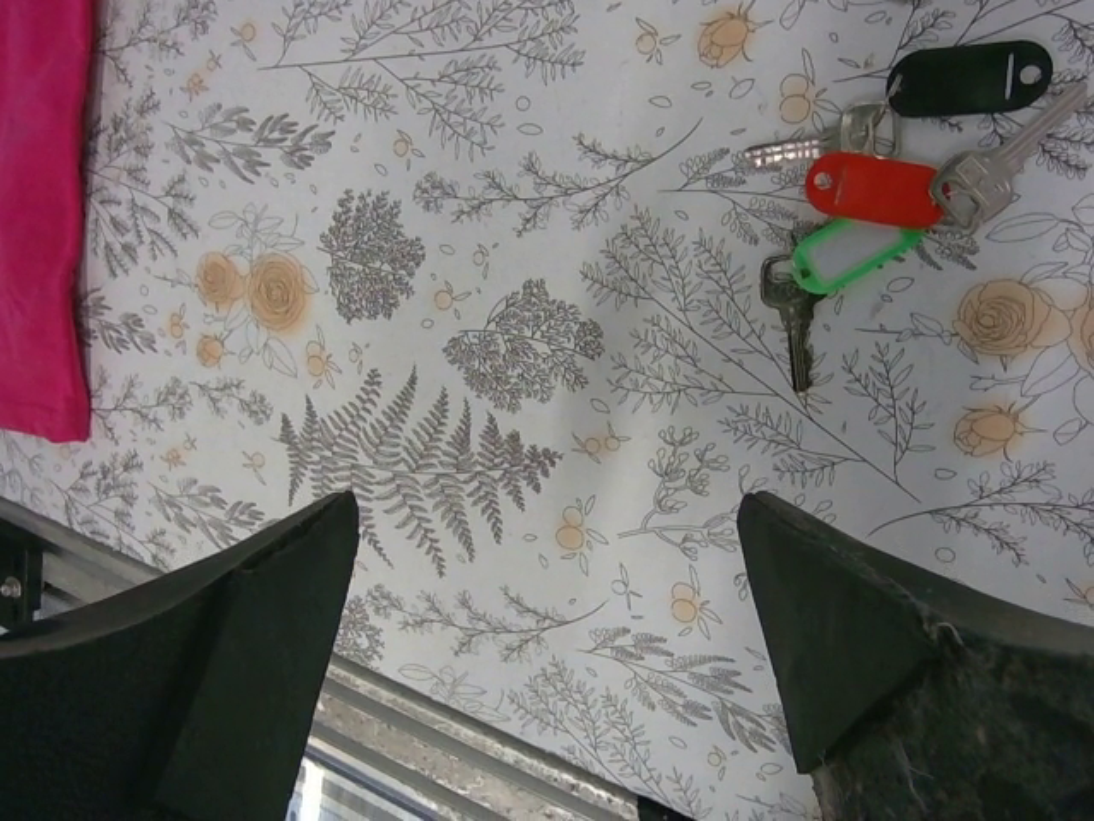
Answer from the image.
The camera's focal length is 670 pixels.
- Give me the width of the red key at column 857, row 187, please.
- Roughly 0.022 m.
